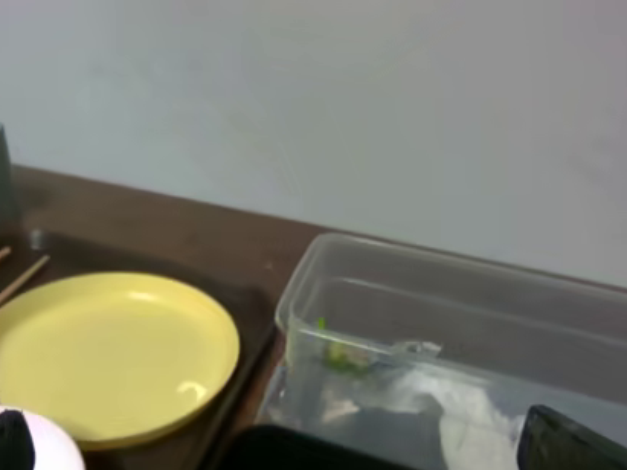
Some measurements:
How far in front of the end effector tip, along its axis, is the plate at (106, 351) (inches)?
~9.4 inches
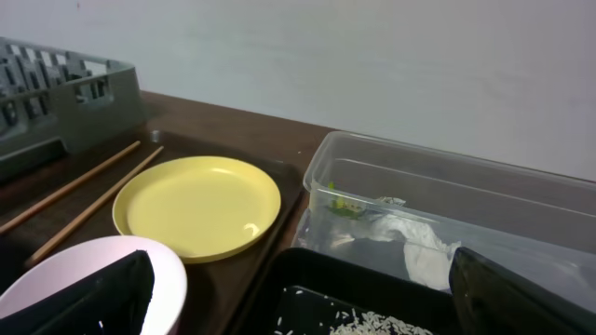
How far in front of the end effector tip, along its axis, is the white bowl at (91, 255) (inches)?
~4.6 inches
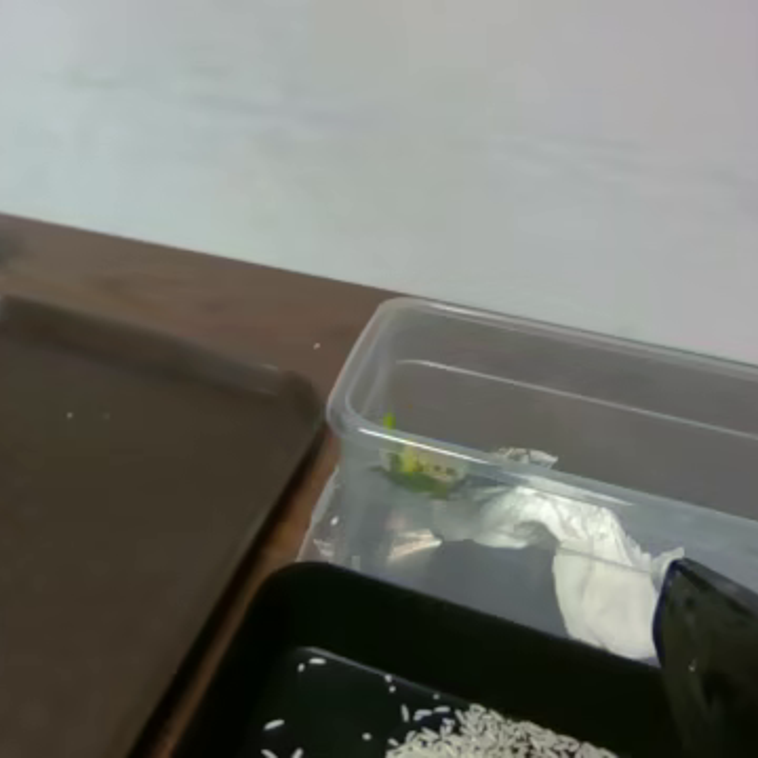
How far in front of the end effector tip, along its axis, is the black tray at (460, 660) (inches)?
~4.9 inches
